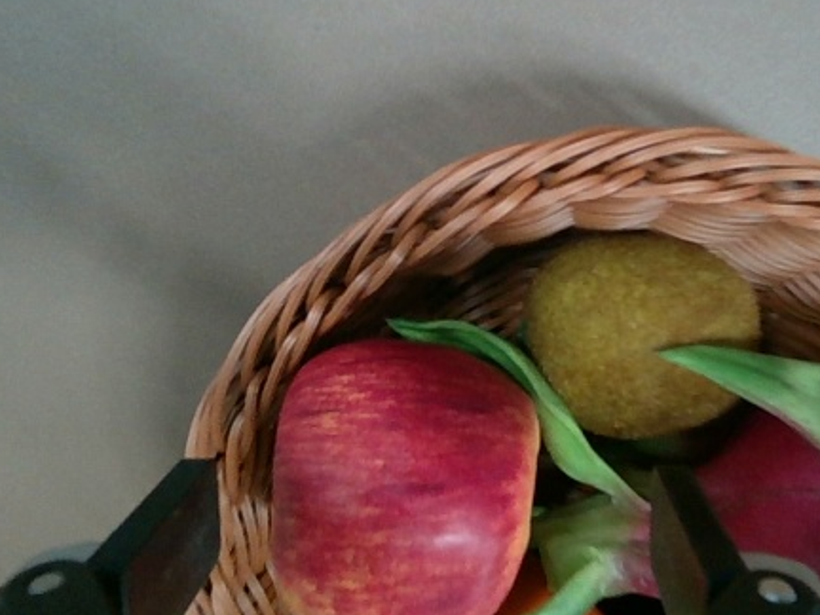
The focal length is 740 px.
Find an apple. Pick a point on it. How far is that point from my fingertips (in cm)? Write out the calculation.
Where the fingertips would meet: pixel (436, 508), depth ≈ 16.4 cm
Apple: pixel (403, 490), depth ≈ 15.7 cm
Ahead = object depth - fingertip depth = 15.7 - 16.4 = -0.7 cm
Right of the fingertips ≈ -0.7 cm
Down from the fingertips ≈ -0.7 cm
Straight-line distance = √(ahead² + right² + down²) = √((-0.7)² + (-0.7)² + (-0.7)²) = 1.2 cm
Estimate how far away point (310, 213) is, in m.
0.242
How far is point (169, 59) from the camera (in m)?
0.229
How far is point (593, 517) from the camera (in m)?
0.196
